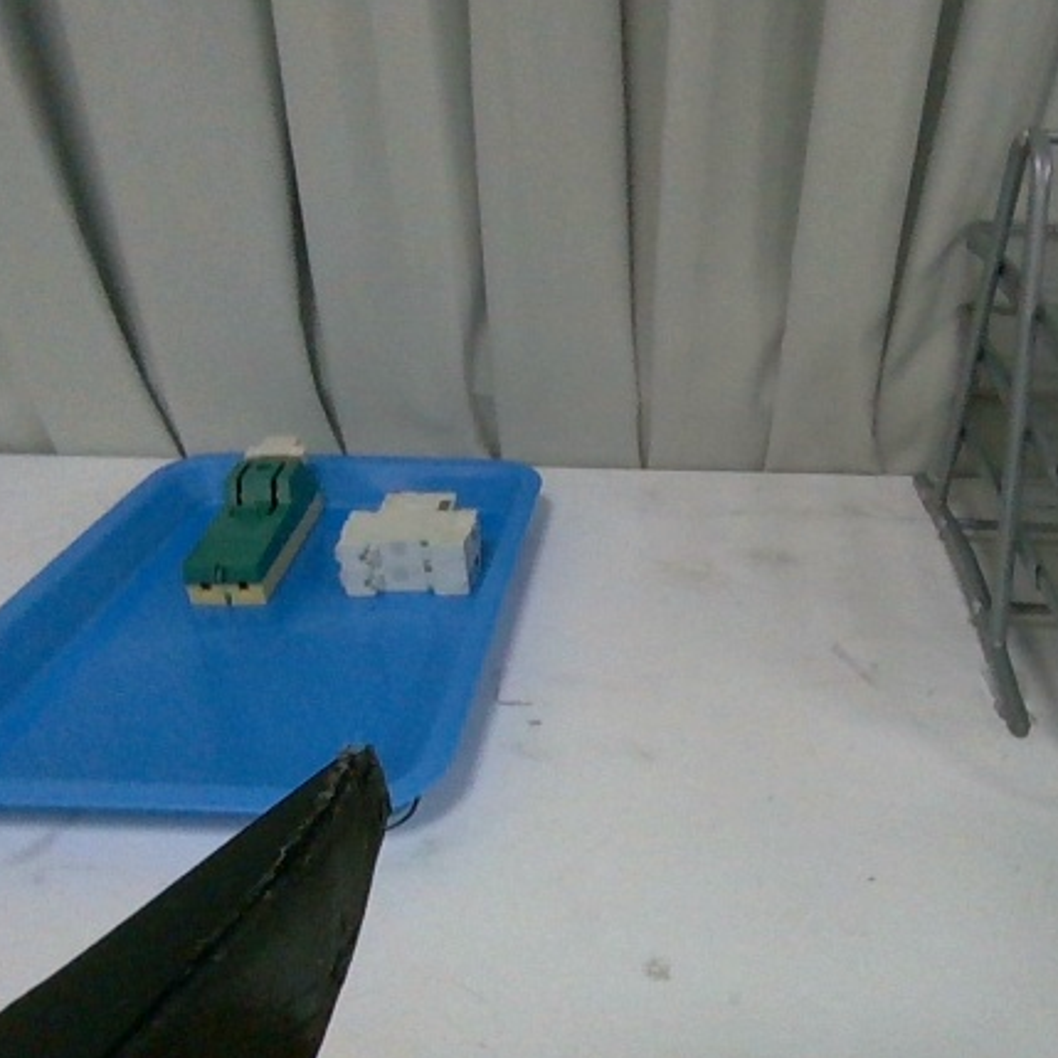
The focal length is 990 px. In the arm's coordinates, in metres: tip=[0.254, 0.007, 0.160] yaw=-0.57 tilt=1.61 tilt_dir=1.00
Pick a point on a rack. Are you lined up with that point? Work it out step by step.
Rack: pixel (1017, 442)
Going straight down, the gripper lands: below the image
Offset right in the image ≈ 0.163 m
Offset up in the image ≈ 0.383 m
Image right, in the arm's axes = (cos(yaw), sin(yaw)) = (cos(-0.57), sin(-0.57)) = (0.842, -0.540)
Image up, in the arm's axes = (-sin(yaw), cos(yaw)) = (0.540, 0.842)
Move = offset right × image right + offset up × image up = 0.163 × (0.842, -0.540) + 0.383 × (0.540, 0.842) = (0.344, 0.234) m
Goal = tip + move = (0.254, 0.007) + (0.344, 0.234) = (0.598, 0.241) m
Length of the move = √(0.344² + 0.234²) = 0.416 m
Lined up (within 0.02 m)? 0.416 ≥ 0.02, so no
